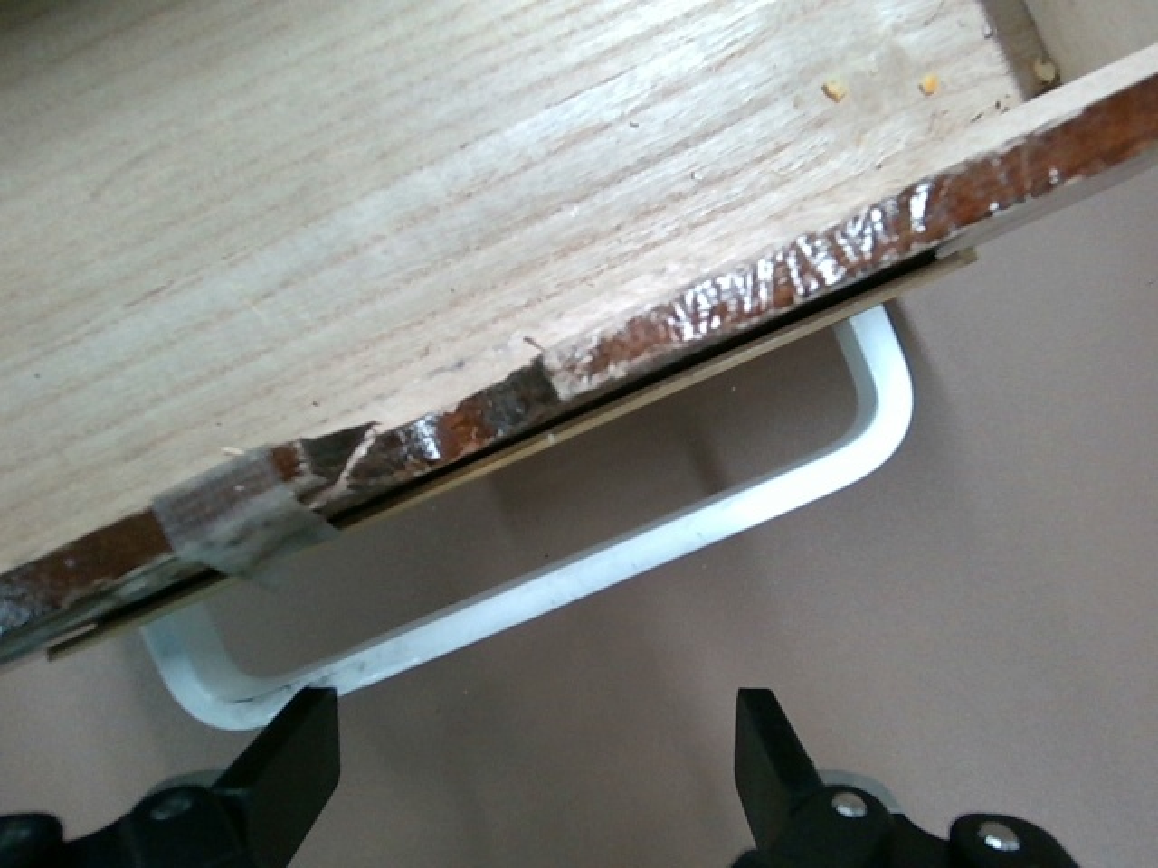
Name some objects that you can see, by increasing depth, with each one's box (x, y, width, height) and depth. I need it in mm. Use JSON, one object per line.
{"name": "white drawer handle", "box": [143, 307, 769, 424], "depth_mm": 151}
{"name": "wooden drawer", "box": [0, 0, 1158, 658], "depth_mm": 181}

